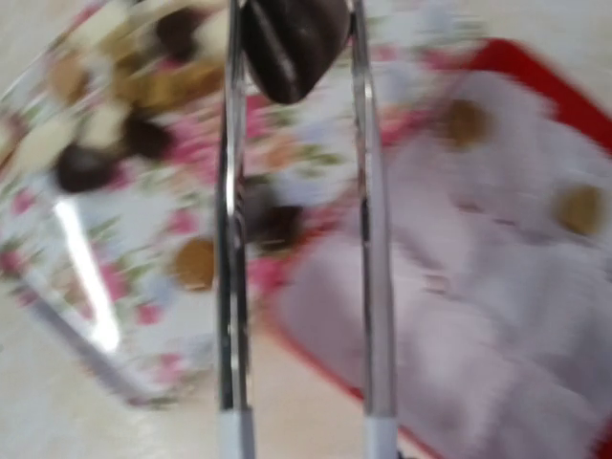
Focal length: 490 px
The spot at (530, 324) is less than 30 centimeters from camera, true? yes
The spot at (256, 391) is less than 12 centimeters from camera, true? no
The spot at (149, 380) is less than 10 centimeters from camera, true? no
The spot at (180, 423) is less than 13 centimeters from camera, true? no
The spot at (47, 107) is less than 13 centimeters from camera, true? no
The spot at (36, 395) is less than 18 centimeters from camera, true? no
